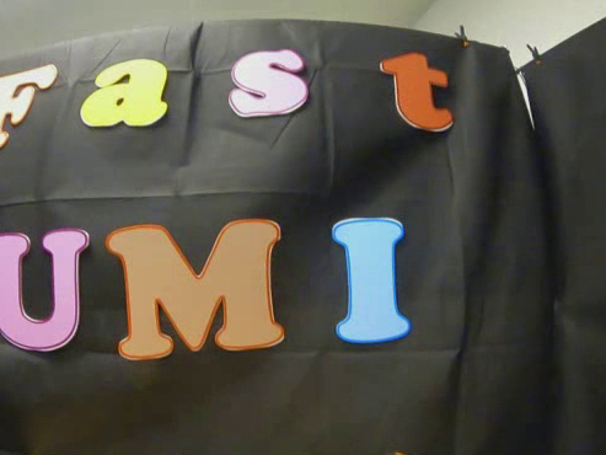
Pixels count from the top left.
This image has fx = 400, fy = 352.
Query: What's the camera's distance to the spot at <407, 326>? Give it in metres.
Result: 0.754 m.
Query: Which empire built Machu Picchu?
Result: The Inca Empire built Machu Picchu.
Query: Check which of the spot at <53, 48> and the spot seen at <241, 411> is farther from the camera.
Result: The spot at <53, 48>.
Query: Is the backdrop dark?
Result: Yes, the backdrop is black.
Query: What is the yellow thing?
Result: It is a cutout of the letter "a".
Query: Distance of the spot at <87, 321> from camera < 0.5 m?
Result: Nope.
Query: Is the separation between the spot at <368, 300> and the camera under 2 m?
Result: Yep.
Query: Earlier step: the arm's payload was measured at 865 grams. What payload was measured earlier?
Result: 865 grams
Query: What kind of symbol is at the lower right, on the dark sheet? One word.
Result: Letter
